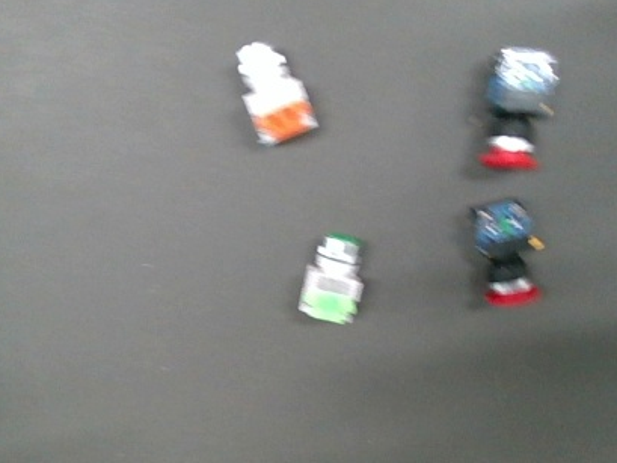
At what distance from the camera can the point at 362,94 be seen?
441 millimetres

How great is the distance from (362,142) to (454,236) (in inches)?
3.99

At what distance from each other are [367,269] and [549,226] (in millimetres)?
143

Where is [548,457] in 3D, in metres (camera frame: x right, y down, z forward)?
(0.204, 0.192, 0.489)

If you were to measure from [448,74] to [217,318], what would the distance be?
0.253 m

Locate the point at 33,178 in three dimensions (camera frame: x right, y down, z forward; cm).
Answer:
(-20.9, -4.0, 43.9)

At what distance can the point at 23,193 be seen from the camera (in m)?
0.440

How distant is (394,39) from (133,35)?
187mm

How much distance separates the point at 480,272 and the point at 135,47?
0.310m

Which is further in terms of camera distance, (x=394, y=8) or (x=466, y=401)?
(x=466, y=401)

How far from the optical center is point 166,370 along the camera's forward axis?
1.527 feet

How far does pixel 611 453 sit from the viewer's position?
490 millimetres

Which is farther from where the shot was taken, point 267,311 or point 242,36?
point 267,311

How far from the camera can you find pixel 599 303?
47.1cm

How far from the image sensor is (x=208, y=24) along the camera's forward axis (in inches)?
16.91

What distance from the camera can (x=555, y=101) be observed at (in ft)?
1.466

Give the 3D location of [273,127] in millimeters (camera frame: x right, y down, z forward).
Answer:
(-25, -72, 415)

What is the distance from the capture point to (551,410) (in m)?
0.483

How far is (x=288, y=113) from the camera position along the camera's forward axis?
0.414 meters

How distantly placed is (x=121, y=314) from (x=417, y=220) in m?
0.244

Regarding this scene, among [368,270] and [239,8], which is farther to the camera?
[368,270]
